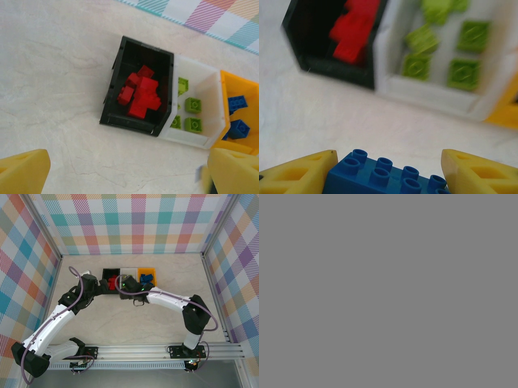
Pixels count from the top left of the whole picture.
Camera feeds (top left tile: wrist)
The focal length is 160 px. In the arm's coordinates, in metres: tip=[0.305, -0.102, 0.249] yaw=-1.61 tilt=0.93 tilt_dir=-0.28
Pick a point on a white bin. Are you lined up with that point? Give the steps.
White bin: at (210, 86)
Spot straight below the gripper: (89, 167)
Gap right in the picture ≈ 0.257 m
Gap up in the picture ≈ 0.174 m
Picture right, in the arm's axes = (cos(yaw), sin(yaw)) = (cos(-1.61), sin(-1.61)) = (-0.039, -0.999)
Picture up, in the arm's axes = (-sin(yaw), cos(yaw)) = (0.999, -0.039)
Move = gap right × picture right + gap up × picture up = 0.257 × (-0.039, -0.999) + 0.174 × (0.999, -0.039) = (0.164, -0.264) m
New position = tip + move = (0.305, -0.102) + (0.164, -0.264) = (0.469, -0.366) m
Distance to move = √(0.164² + (-0.264)²) = 0.311 m
Lined up (within 0.02 m)? 0.311 ≥ 0.02, so no
